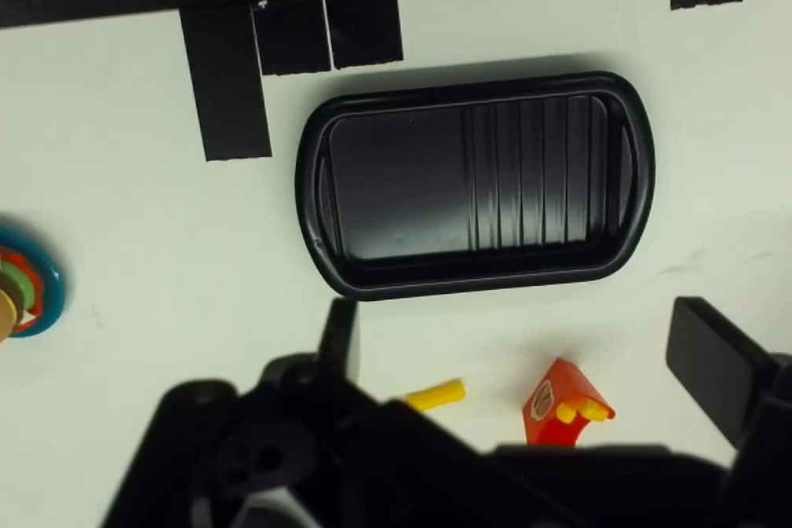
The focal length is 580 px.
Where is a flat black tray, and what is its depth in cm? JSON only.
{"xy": [470, 185], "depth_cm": 44.3}
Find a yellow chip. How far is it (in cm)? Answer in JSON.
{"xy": [436, 395], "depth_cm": 50.2}
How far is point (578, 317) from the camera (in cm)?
48.5
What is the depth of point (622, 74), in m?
0.42
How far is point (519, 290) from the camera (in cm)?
47.5
